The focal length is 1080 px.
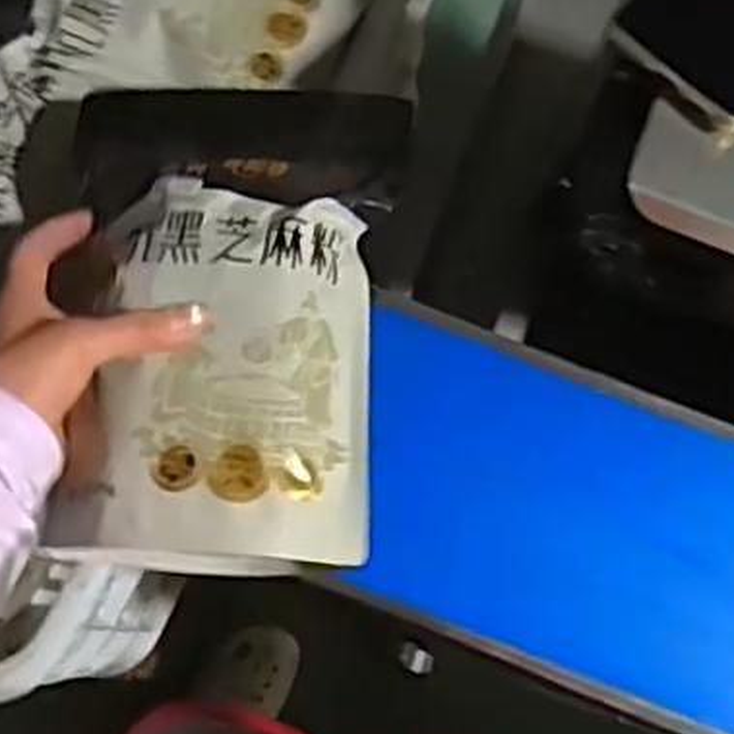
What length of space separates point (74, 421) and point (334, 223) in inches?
6.00

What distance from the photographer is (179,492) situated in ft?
1.524

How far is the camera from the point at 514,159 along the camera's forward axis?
692mm

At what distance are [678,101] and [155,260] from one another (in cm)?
24.5

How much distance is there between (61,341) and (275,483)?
110 millimetres

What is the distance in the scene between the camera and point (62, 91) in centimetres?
62.5

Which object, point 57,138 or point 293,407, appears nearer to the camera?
point 293,407

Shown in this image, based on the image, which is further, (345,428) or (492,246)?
(492,246)

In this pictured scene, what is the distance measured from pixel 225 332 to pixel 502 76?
1.083 feet

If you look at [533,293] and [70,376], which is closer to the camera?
[70,376]

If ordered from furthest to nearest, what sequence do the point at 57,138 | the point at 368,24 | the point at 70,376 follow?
the point at 368,24, the point at 57,138, the point at 70,376

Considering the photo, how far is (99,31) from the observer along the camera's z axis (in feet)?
2.131

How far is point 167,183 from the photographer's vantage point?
1.722ft

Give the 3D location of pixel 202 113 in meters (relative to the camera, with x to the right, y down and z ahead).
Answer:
(-0.084, -0.130, 0.556)

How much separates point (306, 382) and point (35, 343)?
0.381 feet

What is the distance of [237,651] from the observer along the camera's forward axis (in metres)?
1.264

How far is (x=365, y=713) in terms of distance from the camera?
3.831 ft

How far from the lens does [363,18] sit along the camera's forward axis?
672 mm

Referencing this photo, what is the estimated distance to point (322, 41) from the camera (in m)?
0.651

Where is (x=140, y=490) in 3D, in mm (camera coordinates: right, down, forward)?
(-96, 53, 468)

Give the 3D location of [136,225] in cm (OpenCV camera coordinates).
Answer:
(-11.0, -6.8, 52.2)

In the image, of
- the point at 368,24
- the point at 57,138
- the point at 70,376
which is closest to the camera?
the point at 70,376

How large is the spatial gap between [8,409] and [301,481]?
12.4 cm
